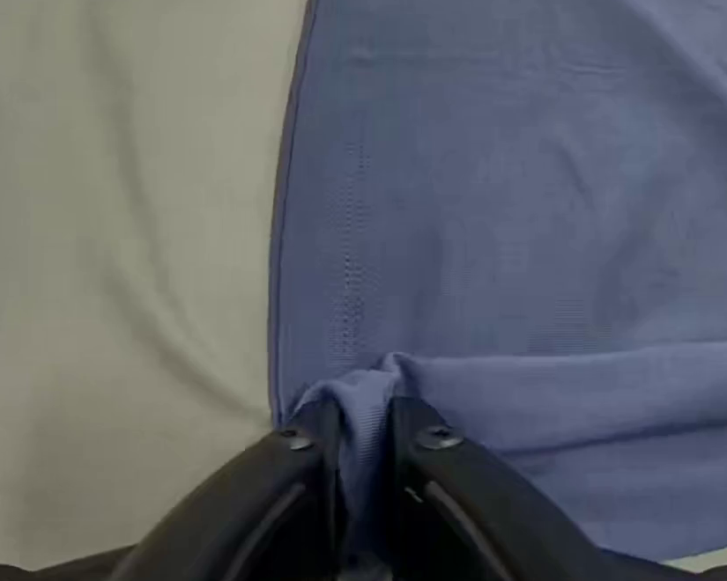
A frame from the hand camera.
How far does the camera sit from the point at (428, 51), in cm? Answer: 16.7 centimetres
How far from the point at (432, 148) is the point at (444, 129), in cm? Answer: 0.8 centimetres
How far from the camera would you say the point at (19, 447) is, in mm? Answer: 104 millimetres
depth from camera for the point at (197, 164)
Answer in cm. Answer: 13.3 centimetres
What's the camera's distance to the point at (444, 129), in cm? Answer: 15.1 centimetres
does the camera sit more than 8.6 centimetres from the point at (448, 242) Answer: yes
